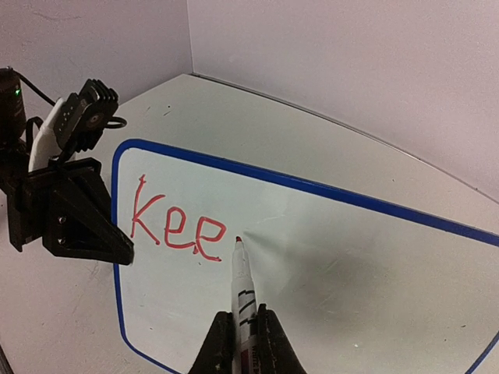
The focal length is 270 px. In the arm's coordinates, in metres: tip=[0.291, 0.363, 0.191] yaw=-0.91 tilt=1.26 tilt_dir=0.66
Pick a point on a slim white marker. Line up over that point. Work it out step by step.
Slim white marker: at (240, 281)
Spot straight below the gripper: (250, 322)
Error right in the image ~ -0.004 m
Error up in the image ~ 0.019 m
Image right, in the arm's axes = (cos(yaw), sin(yaw)) = (cos(-0.91), sin(-0.91)) = (0.614, -0.790)
Image up, in the arm's axes = (-sin(yaw), cos(yaw)) = (0.790, 0.614)
Move = error right * image right + error up * image up = -0.004 * (0.614, -0.790) + 0.019 * (0.790, 0.614) = (0.013, 0.015) m
New position = tip + move = (0.291, 0.363) + (0.013, 0.015) = (0.304, 0.378) m
Distance to move = sqrt(0.013**2 + 0.015**2) = 0.01985 m
Lined up before moving (within 0.02 m)? 0.01985 < 0.02, so yes
